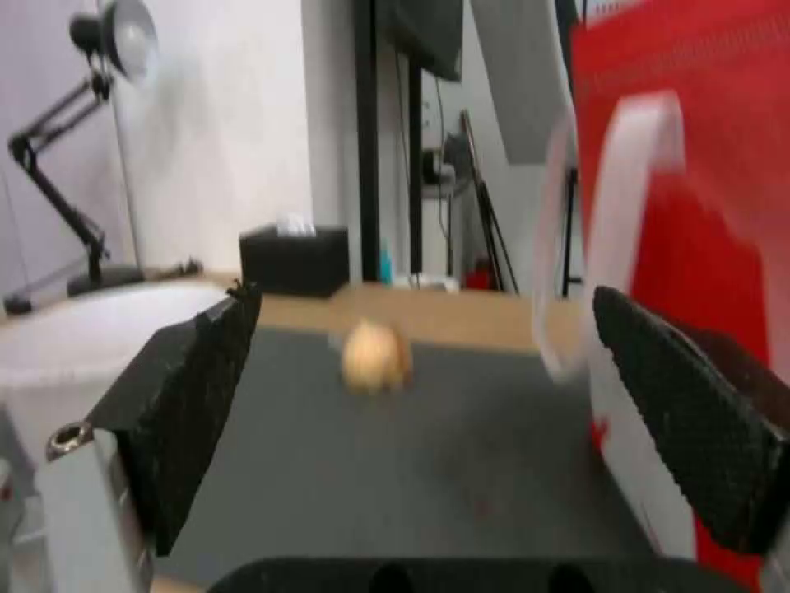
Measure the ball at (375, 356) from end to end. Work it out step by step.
Physical size ≈ 9.0 cm
Opposite edges: (341, 356), (411, 356)
Size in pixels = 411 − 341 = 70 px
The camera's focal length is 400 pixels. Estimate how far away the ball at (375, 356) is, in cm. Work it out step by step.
Distance = focal length × physical size ÷ size in pixels = 400 × 9.0 ÷ 70 = 51.4 cm
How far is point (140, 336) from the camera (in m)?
0.531
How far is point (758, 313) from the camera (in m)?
0.169
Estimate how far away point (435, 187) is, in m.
2.052
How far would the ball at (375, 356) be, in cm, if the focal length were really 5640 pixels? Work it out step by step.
Distance = focal length × physical size ÷ size in pixels = 5640 × 9.0 ÷ 70 = 725.1 cm
